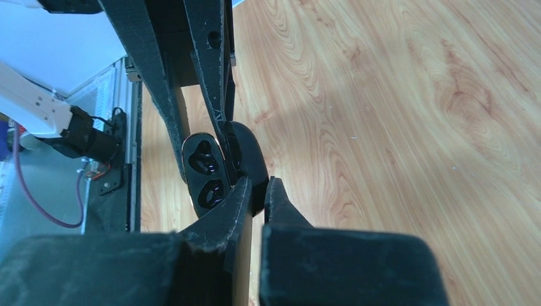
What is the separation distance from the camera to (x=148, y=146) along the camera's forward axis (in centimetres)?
58.2

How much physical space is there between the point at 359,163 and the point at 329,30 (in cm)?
25.4

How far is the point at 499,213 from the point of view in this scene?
287 mm

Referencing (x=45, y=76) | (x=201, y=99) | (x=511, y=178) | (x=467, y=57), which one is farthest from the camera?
(x=45, y=76)

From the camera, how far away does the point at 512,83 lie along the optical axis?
12.83 inches

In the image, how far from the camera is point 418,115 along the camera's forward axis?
0.360m

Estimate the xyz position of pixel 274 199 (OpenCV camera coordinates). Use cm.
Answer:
(0.3, 1.9, 10.7)

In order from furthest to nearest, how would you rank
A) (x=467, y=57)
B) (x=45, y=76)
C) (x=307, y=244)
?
1. (x=45, y=76)
2. (x=467, y=57)
3. (x=307, y=244)

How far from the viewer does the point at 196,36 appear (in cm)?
14.4

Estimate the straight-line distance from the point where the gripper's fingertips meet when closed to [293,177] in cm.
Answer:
26.4

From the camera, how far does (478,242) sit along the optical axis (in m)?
0.286

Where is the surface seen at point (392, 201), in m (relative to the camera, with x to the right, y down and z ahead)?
(0.154, 0.062, 0.337)

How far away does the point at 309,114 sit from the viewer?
435 mm

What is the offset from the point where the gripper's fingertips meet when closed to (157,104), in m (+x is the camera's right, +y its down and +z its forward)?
(-0.056, -0.044, 0.003)

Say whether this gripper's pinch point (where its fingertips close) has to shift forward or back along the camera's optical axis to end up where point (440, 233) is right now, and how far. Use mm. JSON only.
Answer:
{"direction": "forward", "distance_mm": 155}

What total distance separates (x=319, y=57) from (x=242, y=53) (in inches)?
6.84

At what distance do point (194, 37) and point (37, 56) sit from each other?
82.9 centimetres

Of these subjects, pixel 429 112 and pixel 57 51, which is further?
pixel 57 51

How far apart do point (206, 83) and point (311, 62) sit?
1.166 ft

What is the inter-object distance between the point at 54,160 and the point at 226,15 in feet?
2.624

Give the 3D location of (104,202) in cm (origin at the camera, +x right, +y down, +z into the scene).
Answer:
(-34.5, 10.7, 57.3)

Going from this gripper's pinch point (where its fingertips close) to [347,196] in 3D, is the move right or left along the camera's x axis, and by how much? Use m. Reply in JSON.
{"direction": "right", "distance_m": 0.112}

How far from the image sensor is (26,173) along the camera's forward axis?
0.768 m

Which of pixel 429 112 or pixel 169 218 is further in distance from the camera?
pixel 169 218

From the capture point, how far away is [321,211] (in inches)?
14.63

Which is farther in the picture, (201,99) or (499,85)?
(201,99)
